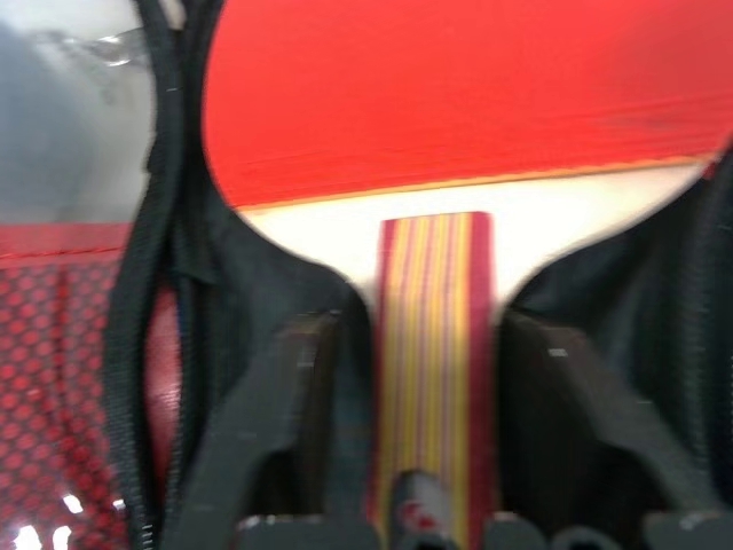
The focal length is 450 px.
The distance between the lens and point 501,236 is 10 cm.
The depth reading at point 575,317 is 10 cm.
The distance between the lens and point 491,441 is 8 cm.
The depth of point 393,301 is 9 cm.
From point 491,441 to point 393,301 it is 3 cm.
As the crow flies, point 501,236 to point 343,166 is 4 cm.
